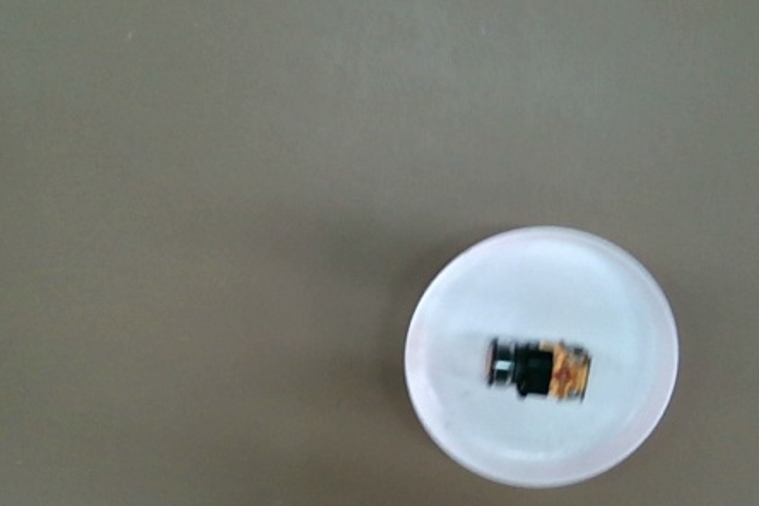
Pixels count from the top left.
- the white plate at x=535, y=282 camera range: 45.3 centimeters
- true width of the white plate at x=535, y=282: 18.4 centimeters
